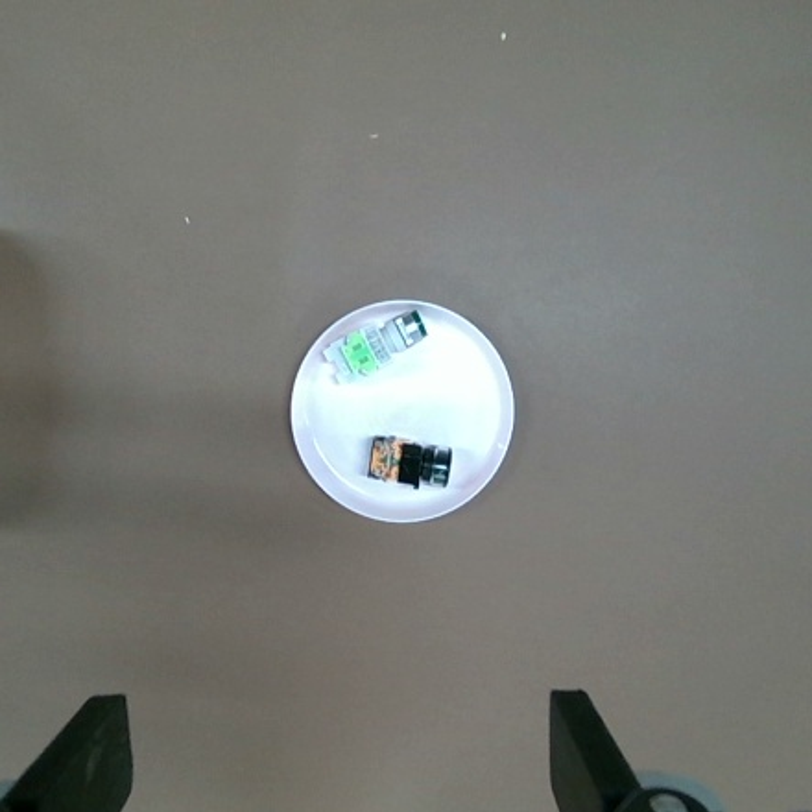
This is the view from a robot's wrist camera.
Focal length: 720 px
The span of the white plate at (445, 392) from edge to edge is 185 mm.
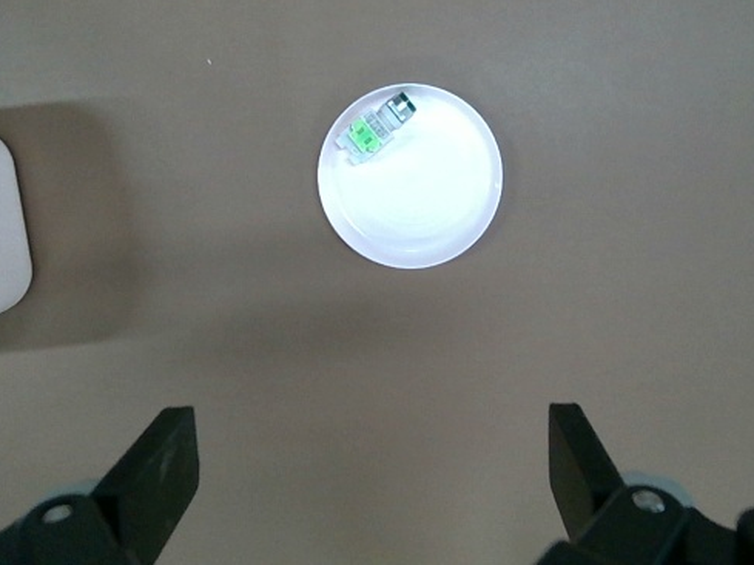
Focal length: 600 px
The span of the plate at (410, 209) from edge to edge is 185 mm.
